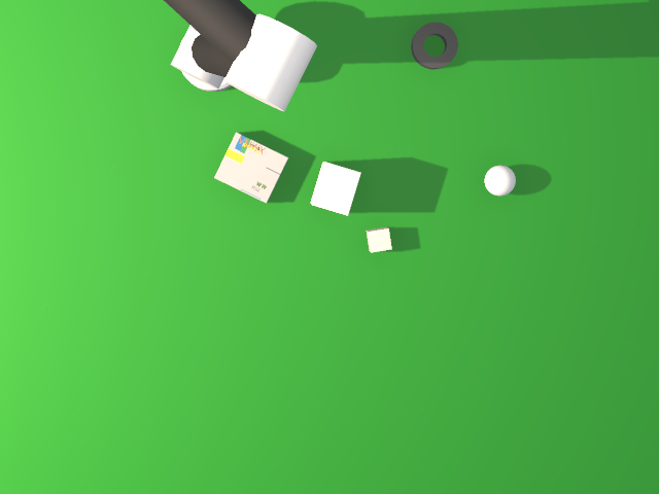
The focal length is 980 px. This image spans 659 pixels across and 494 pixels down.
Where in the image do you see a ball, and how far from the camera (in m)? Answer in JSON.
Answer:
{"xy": [499, 180], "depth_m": 1.360}

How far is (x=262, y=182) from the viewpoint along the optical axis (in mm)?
1358

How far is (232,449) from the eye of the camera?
1.417m

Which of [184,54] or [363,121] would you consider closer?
[184,54]

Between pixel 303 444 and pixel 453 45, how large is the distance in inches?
23.87

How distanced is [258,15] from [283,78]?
7.0cm

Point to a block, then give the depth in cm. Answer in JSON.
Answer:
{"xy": [379, 240], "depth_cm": 137.2}

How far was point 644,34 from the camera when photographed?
1395 millimetres

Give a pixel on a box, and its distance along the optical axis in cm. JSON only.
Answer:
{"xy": [251, 168], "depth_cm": 135.5}

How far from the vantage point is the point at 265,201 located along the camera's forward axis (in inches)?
53.54

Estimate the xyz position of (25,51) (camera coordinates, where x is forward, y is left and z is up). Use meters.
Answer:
(1.357, 0.426, 0.273)

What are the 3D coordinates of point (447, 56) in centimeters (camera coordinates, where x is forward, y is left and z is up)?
(136.6, -16.4, 26.5)

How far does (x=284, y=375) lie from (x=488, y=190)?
0.392 m

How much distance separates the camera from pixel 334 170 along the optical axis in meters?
1.305

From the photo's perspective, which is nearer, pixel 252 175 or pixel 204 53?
pixel 204 53

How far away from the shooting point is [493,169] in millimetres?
1370

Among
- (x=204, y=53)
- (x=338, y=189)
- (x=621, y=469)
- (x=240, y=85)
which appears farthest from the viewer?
(x=621, y=469)

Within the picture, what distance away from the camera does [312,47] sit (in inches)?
39.34

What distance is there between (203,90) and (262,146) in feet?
0.380

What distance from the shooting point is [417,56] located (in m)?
1.364
